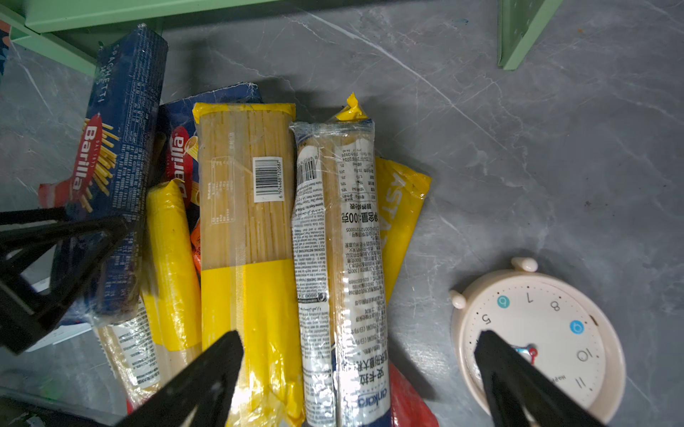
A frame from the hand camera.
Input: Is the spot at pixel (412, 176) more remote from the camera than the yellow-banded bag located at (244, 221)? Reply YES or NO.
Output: YES.
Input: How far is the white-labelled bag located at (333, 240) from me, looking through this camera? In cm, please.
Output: Approximately 19 centimetres.
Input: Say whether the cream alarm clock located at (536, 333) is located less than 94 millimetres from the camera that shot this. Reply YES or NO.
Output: NO.
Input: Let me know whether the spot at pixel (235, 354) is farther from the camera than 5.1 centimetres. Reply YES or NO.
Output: YES.
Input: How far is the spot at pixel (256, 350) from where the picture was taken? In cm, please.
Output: Approximately 18 centimetres.
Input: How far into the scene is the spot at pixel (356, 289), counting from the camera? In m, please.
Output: Approximately 0.19 metres.
